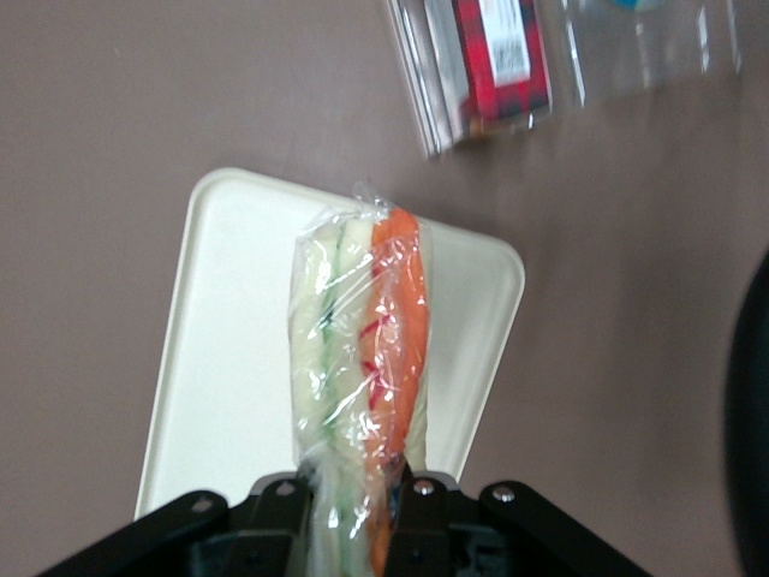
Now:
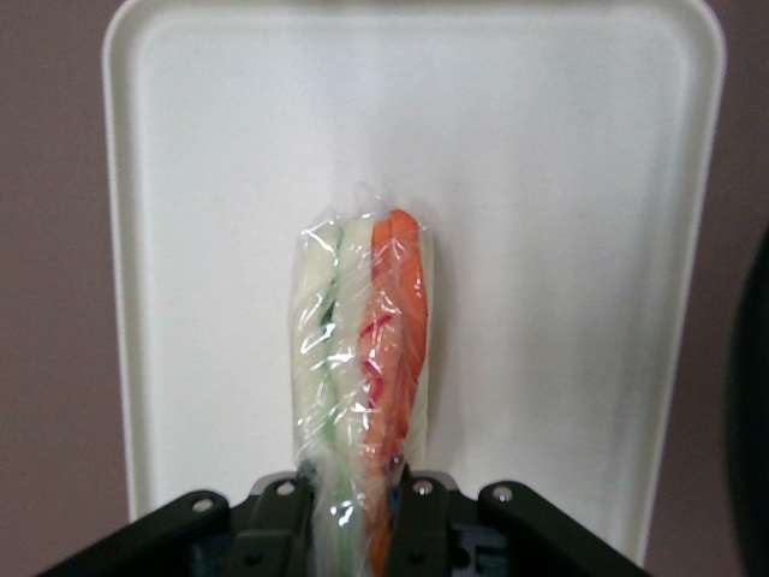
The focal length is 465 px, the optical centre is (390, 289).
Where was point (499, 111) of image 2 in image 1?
hidden
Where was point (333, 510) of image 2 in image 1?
moved
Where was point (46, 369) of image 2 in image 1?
[100, 368]
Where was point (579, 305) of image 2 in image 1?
[437, 390]
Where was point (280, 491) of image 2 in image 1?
on the gripper
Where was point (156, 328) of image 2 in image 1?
[185, 358]
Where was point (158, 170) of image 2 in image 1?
[208, 266]
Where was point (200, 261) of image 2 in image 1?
[223, 324]
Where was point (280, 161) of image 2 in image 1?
[286, 279]
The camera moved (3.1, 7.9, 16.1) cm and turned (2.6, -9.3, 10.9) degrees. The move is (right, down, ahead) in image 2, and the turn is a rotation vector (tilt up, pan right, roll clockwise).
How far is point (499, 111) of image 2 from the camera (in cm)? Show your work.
Match in image 1: hidden, so can't triangulate
Estimated depth ≈ 20.2 cm
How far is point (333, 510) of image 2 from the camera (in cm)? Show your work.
Match in image 1: it moved, so can't triangulate
Estimated depth ≈ 11.7 cm
